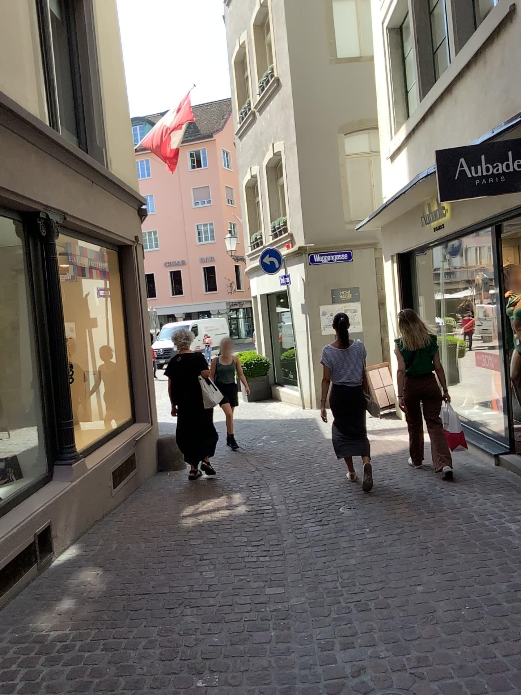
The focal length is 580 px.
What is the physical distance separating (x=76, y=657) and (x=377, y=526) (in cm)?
228

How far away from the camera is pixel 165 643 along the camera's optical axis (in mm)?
2791

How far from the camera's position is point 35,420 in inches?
178

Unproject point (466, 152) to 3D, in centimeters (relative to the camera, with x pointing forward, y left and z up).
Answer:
(412, -147, 138)

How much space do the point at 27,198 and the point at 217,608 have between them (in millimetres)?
2894

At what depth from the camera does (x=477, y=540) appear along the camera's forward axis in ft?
12.2

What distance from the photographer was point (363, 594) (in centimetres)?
315

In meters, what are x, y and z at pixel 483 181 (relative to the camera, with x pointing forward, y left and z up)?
(4.12, -1.58, 1.17)

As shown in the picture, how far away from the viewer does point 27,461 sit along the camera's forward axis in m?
4.46

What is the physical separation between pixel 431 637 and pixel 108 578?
2000 millimetres

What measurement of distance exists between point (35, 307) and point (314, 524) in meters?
2.73

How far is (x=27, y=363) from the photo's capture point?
177 inches

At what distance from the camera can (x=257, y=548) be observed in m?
4.02

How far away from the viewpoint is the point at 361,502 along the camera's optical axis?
4.85 metres

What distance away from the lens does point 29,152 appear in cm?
407

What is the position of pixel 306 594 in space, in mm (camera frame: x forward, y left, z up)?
(3227, -252, -1392)
